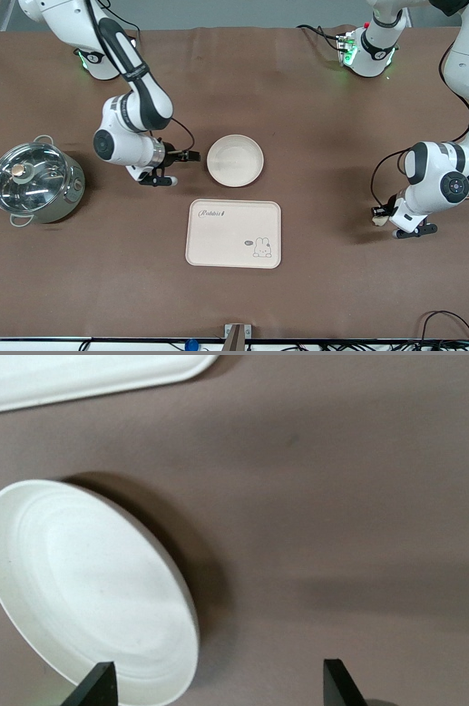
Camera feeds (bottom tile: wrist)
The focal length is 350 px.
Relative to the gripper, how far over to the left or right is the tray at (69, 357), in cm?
left 9.0

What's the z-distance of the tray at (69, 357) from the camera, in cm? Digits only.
20.3

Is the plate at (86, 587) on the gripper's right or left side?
left

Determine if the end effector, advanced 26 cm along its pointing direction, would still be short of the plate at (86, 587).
no

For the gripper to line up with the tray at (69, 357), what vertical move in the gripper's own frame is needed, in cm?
up 16.0

